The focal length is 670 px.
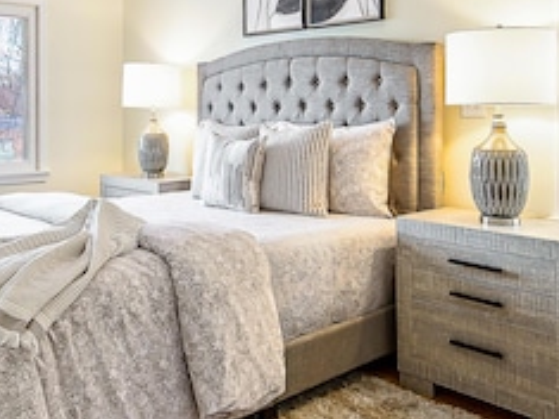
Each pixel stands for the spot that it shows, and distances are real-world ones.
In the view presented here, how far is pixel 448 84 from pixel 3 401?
6.89ft

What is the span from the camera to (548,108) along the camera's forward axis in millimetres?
3003

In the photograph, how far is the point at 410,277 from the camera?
286 cm

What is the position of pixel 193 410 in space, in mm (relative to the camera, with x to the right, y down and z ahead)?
(-278, 615, 2133)

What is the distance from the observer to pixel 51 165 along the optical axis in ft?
15.4

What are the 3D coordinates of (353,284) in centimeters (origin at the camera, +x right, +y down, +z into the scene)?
(28, 29, 283)

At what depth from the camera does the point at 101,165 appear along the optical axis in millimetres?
5003

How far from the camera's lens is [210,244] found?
7.14ft

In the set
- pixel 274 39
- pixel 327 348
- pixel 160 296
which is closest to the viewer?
pixel 160 296

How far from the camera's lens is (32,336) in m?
1.70

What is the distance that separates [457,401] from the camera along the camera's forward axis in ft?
9.38

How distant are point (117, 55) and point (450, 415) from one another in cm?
355

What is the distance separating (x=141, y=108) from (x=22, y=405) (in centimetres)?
354

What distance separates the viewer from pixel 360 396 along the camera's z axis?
282 cm

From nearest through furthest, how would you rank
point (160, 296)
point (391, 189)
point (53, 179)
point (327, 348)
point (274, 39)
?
point (160, 296), point (327, 348), point (391, 189), point (274, 39), point (53, 179)

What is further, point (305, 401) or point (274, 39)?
point (274, 39)

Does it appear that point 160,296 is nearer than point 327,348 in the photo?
Yes

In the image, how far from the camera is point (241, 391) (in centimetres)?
211

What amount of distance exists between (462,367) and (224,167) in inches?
54.2

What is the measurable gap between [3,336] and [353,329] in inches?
60.3

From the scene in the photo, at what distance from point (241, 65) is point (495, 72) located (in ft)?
5.59

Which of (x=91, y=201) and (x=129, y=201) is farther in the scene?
(x=129, y=201)

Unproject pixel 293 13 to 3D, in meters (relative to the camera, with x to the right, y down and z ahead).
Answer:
(0.07, -1.12, 3.79)
